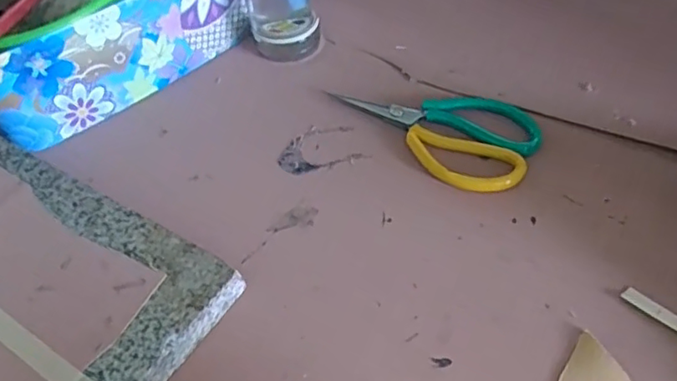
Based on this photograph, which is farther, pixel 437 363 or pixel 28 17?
pixel 28 17

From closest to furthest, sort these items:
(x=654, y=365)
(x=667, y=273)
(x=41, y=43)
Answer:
1. (x=654, y=365)
2. (x=667, y=273)
3. (x=41, y=43)

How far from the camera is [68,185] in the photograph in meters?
0.47

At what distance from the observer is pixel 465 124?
0.50 metres

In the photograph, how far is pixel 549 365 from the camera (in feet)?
1.19

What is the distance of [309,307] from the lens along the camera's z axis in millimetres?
406

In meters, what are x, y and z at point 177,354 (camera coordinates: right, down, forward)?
(-0.103, 0.105, 0.376)

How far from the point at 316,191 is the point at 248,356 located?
0.15m

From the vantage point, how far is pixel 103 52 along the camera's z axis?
52.3 cm

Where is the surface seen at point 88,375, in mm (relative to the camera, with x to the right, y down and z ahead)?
(-152, 113, 357)

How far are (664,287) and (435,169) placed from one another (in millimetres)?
183

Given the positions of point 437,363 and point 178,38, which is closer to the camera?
point 437,363

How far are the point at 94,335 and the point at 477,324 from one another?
0.25 meters

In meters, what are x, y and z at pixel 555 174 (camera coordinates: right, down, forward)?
(0.173, -0.013, 0.467)

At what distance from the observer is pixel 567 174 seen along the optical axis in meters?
0.47

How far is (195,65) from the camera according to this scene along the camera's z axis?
0.60m

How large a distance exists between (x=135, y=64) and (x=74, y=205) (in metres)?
0.16

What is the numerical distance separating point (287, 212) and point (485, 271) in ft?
0.52

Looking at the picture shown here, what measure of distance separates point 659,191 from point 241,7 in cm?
42.3

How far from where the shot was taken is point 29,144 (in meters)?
0.53

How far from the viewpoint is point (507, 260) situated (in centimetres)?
42.1

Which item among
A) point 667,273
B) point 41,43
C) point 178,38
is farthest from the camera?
point 178,38

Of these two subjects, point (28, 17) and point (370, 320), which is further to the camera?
point (28, 17)
